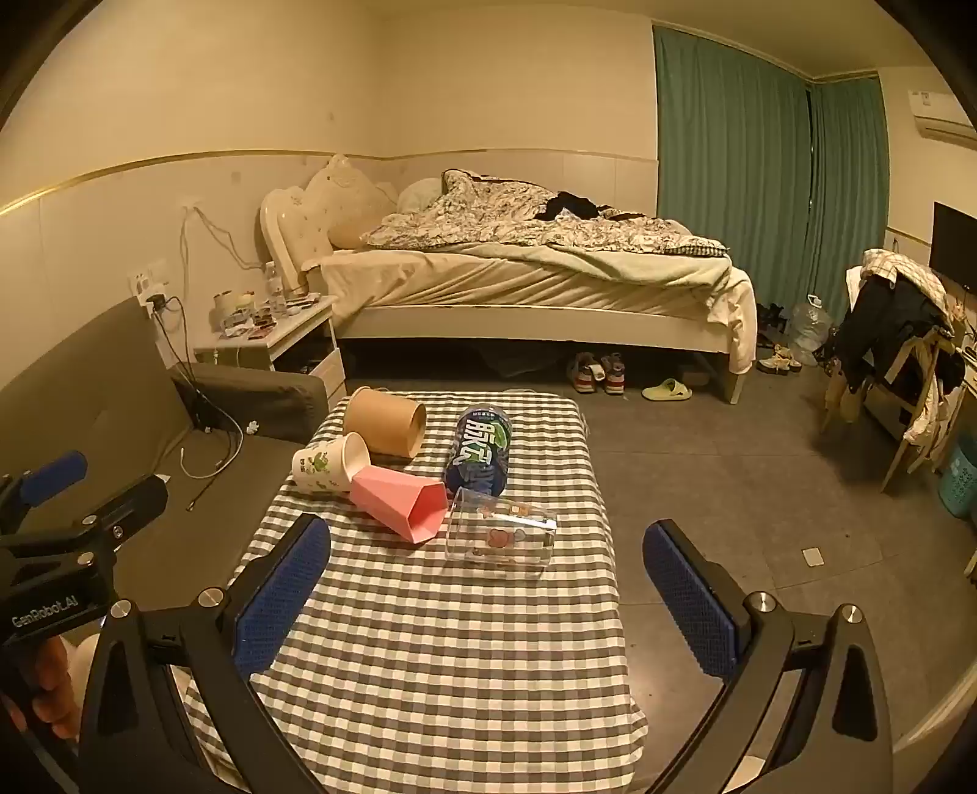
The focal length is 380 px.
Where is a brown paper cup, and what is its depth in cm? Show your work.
Position in the image: (386, 422)
Endpoints: (375, 453), (393, 394)
Span in the image = √((393 - 375)² + (453 - 394)²) = 62 px
True span ≈ 7.8 cm
Distance = focal length · true span / span in the image = 380 · 7.8 / 62 = 47.8 cm
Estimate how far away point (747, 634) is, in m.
0.055
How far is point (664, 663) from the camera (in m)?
0.630
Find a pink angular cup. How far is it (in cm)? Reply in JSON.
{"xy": [400, 500], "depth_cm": 34.6}
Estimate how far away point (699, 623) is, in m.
0.071
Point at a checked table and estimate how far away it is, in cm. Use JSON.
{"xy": [440, 641], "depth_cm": 27.9}
